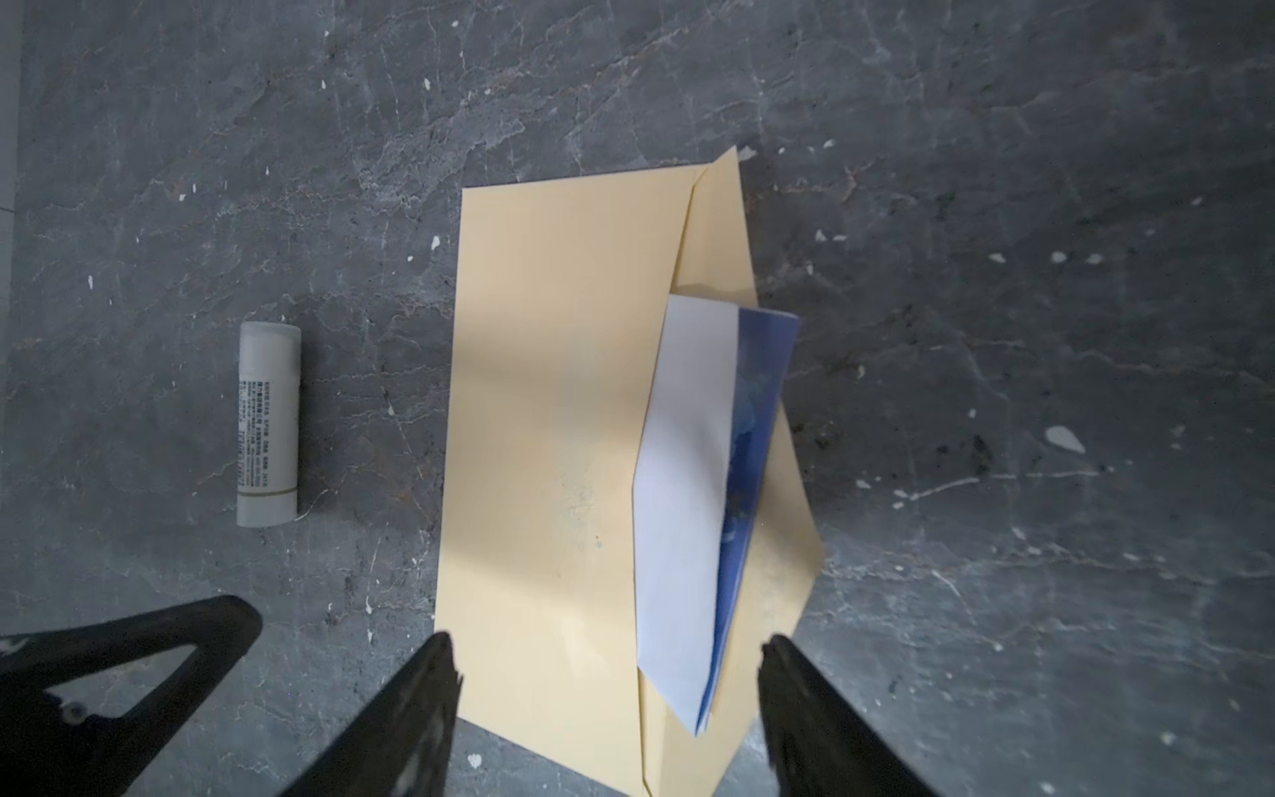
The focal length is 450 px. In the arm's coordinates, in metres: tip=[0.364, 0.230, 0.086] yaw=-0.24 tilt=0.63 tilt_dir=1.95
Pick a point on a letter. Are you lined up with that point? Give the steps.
Letter: pixel (689, 483)
Going straight down, the gripper lands at: (679, 558)
Gap right in the picture ≈ 0.004 m
Gap up in the picture ≈ 0.025 m
Picture right, in the arm's axes = (cos(yaw), sin(yaw)) = (cos(-0.24), sin(-0.24)) = (0.971, -0.238)
Picture up, in the arm's axes = (-sin(yaw), cos(yaw)) = (0.238, 0.971)
Move = gap right × picture right + gap up × picture up = 0.004 × (0.971, -0.238) + 0.025 × (0.238, 0.971) = (0.010, 0.023) m
New position = tip + move = (0.364, 0.230) + (0.010, 0.023) = (0.374, 0.253) m
Length of the move = √(0.010² + 0.023²) = 0.025 m
Lined up (within 0.02 m)? 0.025 ≥ 0.02, so no
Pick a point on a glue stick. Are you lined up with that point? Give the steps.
Glue stick: pixel (269, 424)
Going straight down, the gripper lands at: (679, 558)
Gap right in the picture ≈ -0.205 m
Gap up in the picture ≈ 0.044 m
Picture right, in the arm's axes = (cos(yaw), sin(yaw)) = (cos(-0.24), sin(-0.24)) = (0.971, -0.238)
Picture up, in the arm's axes = (-sin(yaw), cos(yaw)) = (0.238, 0.971)
Move = gap right × picture right + gap up × picture up = -0.205 × (0.971, -0.238) + 0.044 × (0.238, 0.971) = (-0.189, 0.092) m
New position = tip + move = (0.364, 0.230) + (-0.189, 0.092) = (0.175, 0.322) m
Length of the move = √((-0.189)² + 0.092²) = 0.210 m
Lined up (within 0.02 m)? 0.210 ≥ 0.02, so no
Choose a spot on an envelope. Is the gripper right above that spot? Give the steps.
Envelope: pixel (552, 386)
Going straight down, the gripper lands at: (679, 558)
Gap right in the picture ≈ -0.054 m
Gap up in the picture ≈ 0.059 m
Picture right, in the arm's axes = (cos(yaw), sin(yaw)) = (cos(-0.24), sin(-0.24)) = (0.971, -0.238)
Picture up, in the arm's axes = (-sin(yaw), cos(yaw)) = (0.238, 0.971)
Move = gap right × picture right + gap up × picture up = -0.054 × (0.971, -0.238) + 0.059 × (0.238, 0.971) = (-0.038, 0.070) m
New position = tip + move = (0.364, 0.230) + (-0.038, 0.070) = (0.326, 0.300) m
Length of the move = √((-0.038)² + 0.070²) = 0.080 m
Lined up (within 0.02 m)? 0.080 ≥ 0.02, so no
